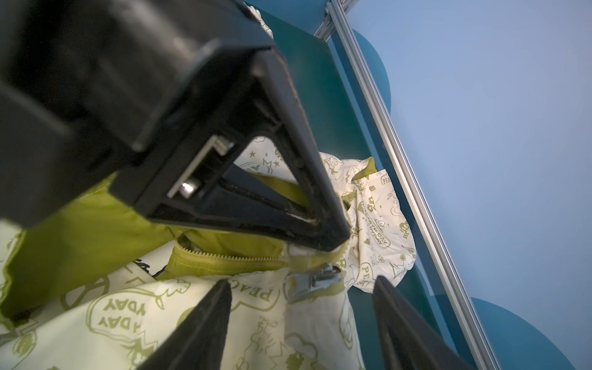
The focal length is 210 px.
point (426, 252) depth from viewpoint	494 mm.
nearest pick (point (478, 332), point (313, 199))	Point (313, 199).
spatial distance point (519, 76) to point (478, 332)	462 mm.
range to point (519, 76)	377 mm.
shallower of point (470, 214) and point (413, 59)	Point (470, 214).
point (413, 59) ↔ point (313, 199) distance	579 mm.
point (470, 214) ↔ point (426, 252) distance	127 mm.
